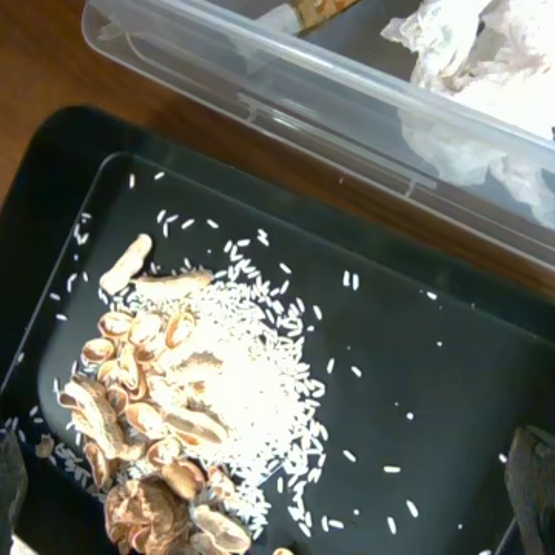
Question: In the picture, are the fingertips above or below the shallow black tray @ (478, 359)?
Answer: below

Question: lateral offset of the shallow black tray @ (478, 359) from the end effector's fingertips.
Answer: right 8.6 centimeters

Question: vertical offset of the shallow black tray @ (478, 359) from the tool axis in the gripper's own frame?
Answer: down 4.7 centimeters

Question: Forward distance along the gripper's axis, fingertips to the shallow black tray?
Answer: around 9.8 centimeters

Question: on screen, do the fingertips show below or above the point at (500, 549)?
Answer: above

